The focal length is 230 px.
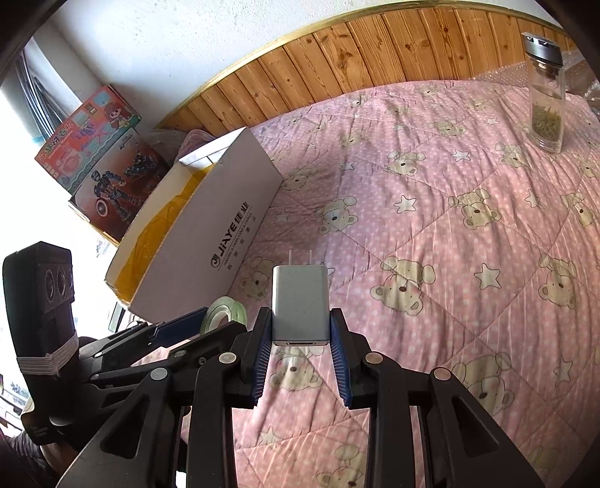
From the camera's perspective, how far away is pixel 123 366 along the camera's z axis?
118 millimetres

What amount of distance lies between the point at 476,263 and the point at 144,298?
1.099 ft

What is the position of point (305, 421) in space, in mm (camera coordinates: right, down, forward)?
(5, 150, 169)

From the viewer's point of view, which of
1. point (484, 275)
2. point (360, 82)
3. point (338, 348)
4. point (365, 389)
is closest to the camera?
point (365, 389)

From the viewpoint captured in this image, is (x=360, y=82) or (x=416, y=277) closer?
(x=416, y=277)

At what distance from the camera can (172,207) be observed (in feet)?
1.41

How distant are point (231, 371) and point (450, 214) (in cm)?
24.8

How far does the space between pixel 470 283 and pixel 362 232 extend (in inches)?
5.25

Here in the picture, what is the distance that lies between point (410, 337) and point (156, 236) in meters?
0.46

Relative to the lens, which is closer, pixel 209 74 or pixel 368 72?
pixel 368 72

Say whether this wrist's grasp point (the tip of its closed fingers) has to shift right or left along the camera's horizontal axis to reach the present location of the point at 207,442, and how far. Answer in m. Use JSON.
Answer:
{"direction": "left", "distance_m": 0.024}

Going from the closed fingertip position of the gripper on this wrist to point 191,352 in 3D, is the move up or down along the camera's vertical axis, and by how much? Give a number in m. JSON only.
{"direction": "down", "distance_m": 0.019}

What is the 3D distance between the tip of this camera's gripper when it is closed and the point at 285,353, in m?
0.11

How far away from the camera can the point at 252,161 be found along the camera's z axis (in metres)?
0.33

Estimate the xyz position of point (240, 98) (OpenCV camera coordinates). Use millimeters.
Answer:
(-193, -505, 609)

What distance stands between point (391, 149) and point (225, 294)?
1.062 ft

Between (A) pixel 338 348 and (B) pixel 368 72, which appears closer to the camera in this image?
(A) pixel 338 348

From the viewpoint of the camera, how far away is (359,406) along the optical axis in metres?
0.07

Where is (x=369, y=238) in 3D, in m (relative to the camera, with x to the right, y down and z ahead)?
(0.078, -0.017, 0.248)

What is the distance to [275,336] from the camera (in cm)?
10.9

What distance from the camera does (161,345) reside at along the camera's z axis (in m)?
0.15

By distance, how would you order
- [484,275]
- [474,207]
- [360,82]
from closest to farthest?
[484,275], [474,207], [360,82]

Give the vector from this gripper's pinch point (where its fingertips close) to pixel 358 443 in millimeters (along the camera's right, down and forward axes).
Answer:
(47, 118, 9)

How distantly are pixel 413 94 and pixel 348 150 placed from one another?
0.25m

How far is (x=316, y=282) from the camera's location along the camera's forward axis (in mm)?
120

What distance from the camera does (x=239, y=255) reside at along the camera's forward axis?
31.8 centimetres

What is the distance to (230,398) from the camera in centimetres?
6.4
